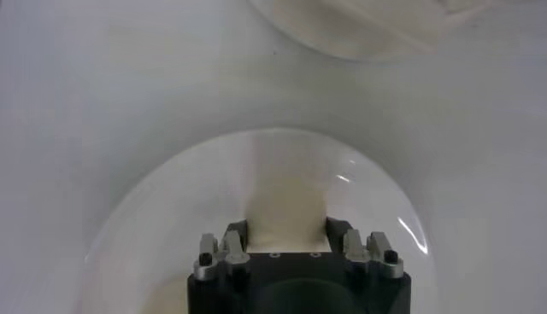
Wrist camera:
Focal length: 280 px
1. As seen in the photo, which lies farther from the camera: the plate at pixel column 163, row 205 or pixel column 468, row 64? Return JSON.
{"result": "pixel column 468, row 64"}
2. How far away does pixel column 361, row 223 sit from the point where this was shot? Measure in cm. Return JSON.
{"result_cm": 26.1}
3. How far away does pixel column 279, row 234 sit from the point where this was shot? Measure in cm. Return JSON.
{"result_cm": 23.3}
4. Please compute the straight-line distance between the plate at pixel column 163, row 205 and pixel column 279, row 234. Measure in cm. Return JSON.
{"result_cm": 9.6}
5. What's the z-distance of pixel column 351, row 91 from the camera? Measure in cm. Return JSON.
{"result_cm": 27.4}
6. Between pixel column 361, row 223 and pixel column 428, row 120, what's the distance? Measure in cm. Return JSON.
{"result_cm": 13.2}
